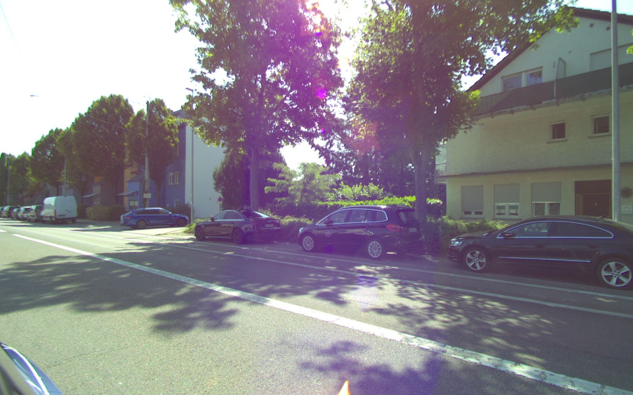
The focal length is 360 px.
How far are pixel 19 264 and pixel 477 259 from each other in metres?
11.4

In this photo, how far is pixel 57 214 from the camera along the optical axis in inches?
1380

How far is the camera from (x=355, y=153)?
34.7m

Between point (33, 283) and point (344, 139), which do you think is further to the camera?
point (344, 139)

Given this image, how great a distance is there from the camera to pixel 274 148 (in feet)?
65.2

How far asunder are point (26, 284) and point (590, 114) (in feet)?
65.5

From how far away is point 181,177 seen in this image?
35.3 m

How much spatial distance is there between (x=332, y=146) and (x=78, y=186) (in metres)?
34.5

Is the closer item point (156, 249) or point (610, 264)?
point (610, 264)

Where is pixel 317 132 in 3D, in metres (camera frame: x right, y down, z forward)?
(0.09, -3.71, 21.09)

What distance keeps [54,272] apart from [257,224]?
307 inches

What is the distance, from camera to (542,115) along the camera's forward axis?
16836mm

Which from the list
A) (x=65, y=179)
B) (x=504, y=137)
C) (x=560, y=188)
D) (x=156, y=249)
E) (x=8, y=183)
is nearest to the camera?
(x=156, y=249)

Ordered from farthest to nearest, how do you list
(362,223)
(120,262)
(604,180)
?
(604,180), (362,223), (120,262)

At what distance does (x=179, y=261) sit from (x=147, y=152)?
25.0m

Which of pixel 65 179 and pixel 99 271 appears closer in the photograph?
pixel 99 271

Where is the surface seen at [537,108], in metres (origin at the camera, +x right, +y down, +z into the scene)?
(9.87, -3.87, 15.92)

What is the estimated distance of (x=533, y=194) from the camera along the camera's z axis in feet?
56.2

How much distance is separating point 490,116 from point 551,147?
3.04 meters

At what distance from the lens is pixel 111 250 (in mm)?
12460

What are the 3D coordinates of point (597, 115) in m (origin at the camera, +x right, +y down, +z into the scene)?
(12.08, -3.44, 15.28)

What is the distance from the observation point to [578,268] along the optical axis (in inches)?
289

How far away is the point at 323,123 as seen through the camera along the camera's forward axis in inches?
756
